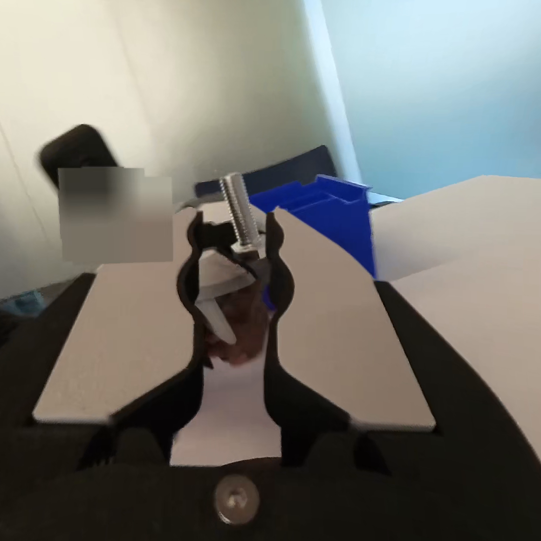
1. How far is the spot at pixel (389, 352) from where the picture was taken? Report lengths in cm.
7.8
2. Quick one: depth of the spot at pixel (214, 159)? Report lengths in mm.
1365
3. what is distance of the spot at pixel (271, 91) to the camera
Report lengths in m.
1.324
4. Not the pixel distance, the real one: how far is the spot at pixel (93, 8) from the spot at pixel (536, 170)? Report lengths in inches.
53.5
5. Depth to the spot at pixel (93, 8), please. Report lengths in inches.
45.1
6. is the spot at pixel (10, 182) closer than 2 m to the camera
yes
